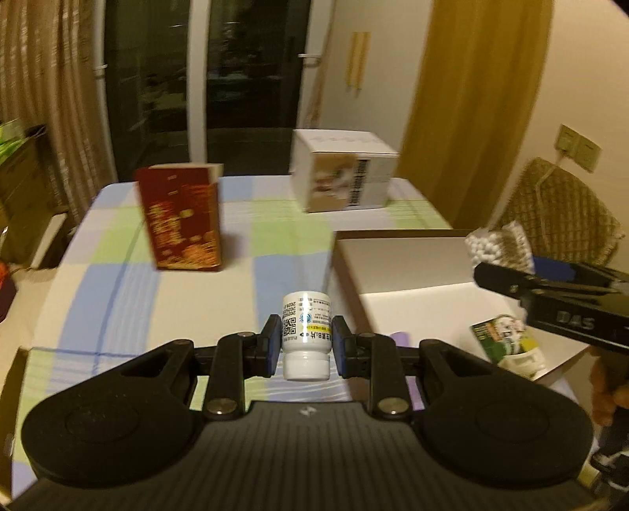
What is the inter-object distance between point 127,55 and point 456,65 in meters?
1.654

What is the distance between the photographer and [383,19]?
2.246 feet

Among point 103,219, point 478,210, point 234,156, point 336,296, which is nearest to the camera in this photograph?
point 336,296

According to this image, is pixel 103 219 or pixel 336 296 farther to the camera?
pixel 103 219

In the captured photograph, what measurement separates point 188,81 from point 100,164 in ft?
2.236

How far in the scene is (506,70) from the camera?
599mm

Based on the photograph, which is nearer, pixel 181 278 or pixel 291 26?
pixel 181 278

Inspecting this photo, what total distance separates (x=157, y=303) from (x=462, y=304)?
473mm

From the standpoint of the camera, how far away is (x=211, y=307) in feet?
1.258

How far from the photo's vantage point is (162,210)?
351 millimetres

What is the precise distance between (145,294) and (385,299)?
358 mm

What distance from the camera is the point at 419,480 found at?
0.037m

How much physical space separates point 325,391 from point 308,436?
0.289m

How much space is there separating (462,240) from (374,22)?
0.820 metres

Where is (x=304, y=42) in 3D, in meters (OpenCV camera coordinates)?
(-0.021, -1.150, 1.321)

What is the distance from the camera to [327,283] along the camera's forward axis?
38.3 centimetres

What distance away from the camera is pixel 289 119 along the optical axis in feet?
5.360

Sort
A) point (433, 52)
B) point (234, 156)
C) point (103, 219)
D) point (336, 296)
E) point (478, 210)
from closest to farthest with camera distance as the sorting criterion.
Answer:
1. point (336, 296)
2. point (103, 219)
3. point (433, 52)
4. point (478, 210)
5. point (234, 156)

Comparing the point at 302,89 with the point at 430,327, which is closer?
the point at 430,327

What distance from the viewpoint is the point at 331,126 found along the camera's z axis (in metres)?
1.239

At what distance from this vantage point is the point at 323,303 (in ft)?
0.496

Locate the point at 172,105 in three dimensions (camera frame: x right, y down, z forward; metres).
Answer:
(-0.796, -0.856, 1.433)

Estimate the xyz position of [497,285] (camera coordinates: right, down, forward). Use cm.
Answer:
(12.0, 2.1, 15.7)
